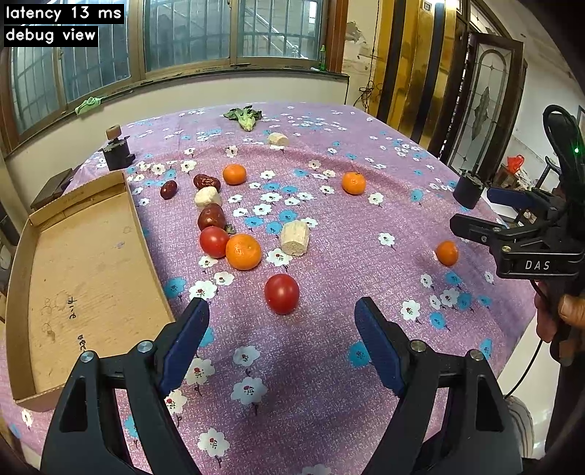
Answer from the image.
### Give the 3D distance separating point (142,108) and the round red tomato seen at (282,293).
About 145.7cm

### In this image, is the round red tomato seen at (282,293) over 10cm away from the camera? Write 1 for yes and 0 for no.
1

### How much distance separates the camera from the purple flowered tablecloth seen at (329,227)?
About 26.4cm

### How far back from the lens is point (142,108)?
About 100.9cm

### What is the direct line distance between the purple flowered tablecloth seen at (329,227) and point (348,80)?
About 153.3cm

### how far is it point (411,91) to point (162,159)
About 152.3cm

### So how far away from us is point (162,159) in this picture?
About 36.6cm

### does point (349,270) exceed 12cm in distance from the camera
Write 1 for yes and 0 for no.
1

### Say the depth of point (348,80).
About 124.3cm

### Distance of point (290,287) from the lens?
About 17.5cm

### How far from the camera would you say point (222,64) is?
About 107.6cm

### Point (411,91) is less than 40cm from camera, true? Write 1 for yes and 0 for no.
0

